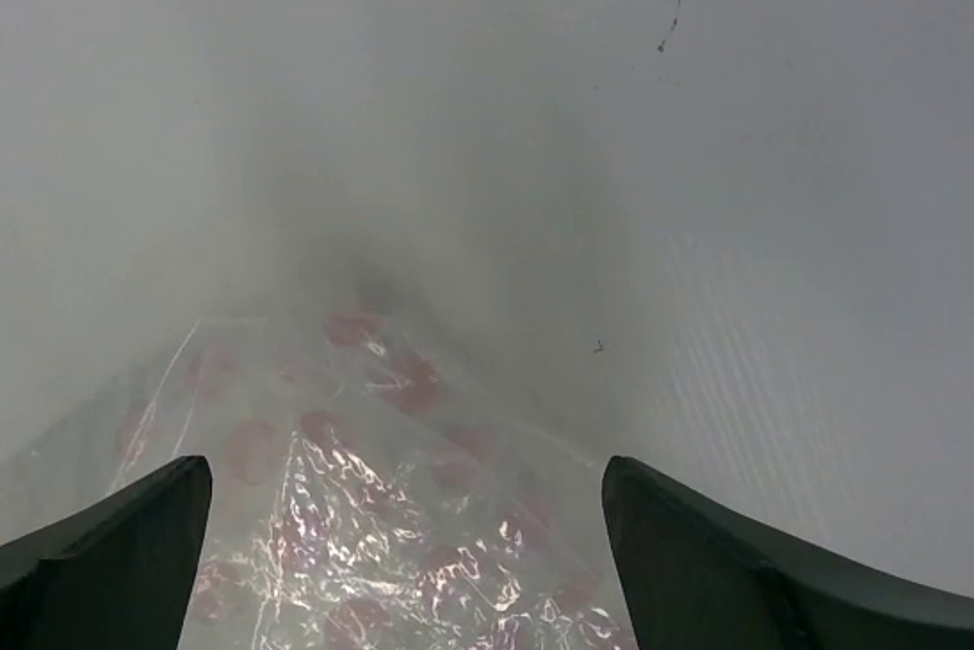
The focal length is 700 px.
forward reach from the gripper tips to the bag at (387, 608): 0.044 m.
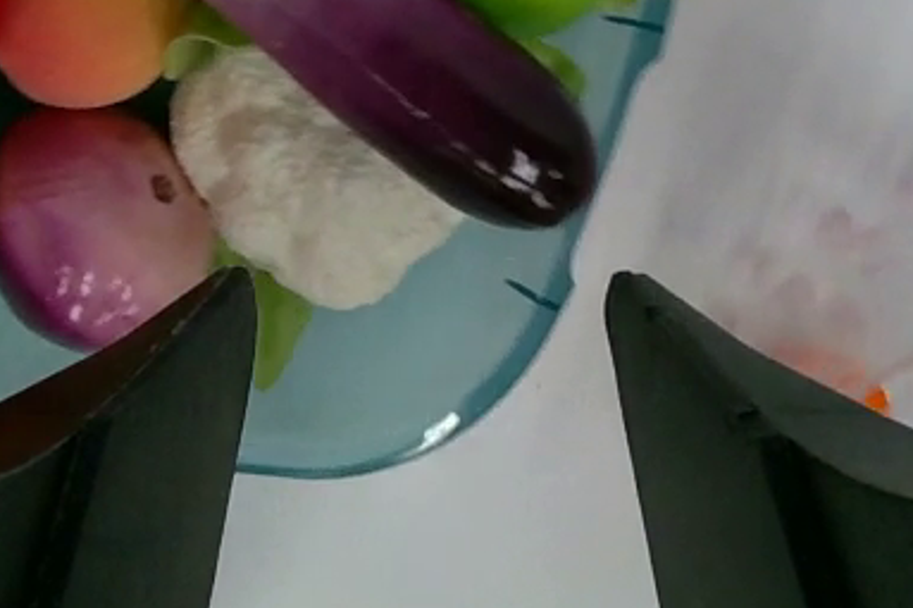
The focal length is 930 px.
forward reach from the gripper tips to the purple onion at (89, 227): 0.077 m.
